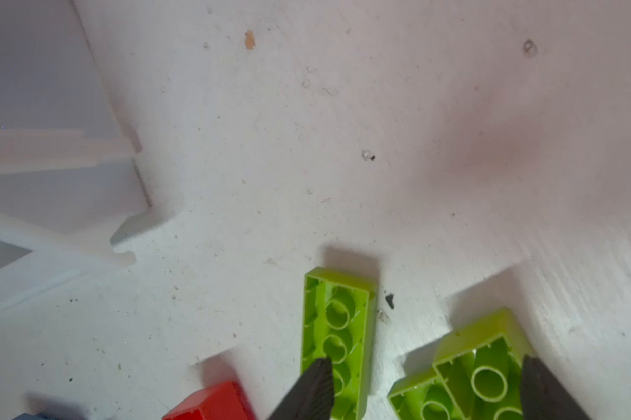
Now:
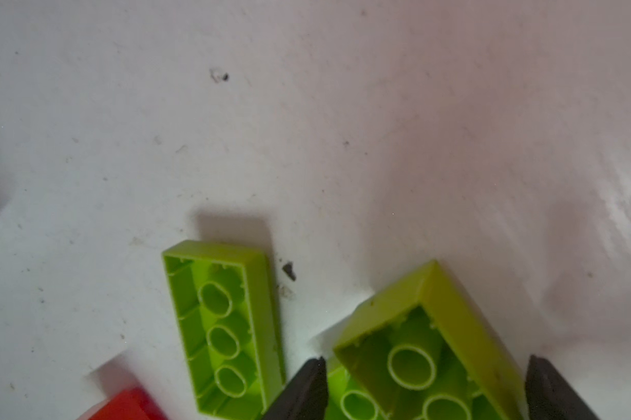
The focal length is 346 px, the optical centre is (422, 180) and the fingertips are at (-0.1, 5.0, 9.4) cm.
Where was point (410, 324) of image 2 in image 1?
[492, 350]
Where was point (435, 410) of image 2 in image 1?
out of view
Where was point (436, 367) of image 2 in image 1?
[508, 384]
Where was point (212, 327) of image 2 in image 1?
[327, 336]
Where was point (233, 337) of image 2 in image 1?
[343, 346]
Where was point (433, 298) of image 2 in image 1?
[508, 334]
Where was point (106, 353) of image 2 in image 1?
[215, 348]
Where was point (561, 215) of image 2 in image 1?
[605, 287]
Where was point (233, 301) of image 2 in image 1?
[350, 318]
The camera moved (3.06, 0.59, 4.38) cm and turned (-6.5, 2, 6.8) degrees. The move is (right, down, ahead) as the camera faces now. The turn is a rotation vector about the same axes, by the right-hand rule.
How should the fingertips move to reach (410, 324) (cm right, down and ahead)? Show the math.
In image 1: (492, 350)
Lens distortion: small
Without the rotation = (492, 350) rotated by (6.5, -2, -6.8) degrees = (493, 295)
Parallax in x = 493 − 410 = 83 px
Pixels from centre = 493 − 422 = 71 px
Depth = (focal length × move right − pixels from centre × move ahead) / parallax = (346 × 3.06 − 71 × 4.38) / 83 = (1058.76 − 310.98) / 83 = 747.78 / 83 = 9.0 cm
Right of the camera ≈ -0.3 cm
Down from the camera ≈ 3.5 cm
From the fingertips = (right, down, depth) − fingertips = (-0.3, 3.5, 9.0) − (-0.1, 5.0, 9.4) = (-0.2, -1.5, -0.4) cm
Between the fingers? maybe
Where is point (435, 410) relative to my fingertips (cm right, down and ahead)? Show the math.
In image 1: out of view, so can't triangulate
Depth by eye ≈ 9.4 cm
Right of the camera ≈ 0.4 cm
Down from the camera ≈ 5.9 cm
From the fingertips = (right, down, depth) − fingertips = (0.4, 5.9, 9.4) − (-0.1, 5.0, 9.4) = (0.5, 0.9, 0.0) cm
Between the fingers? yes
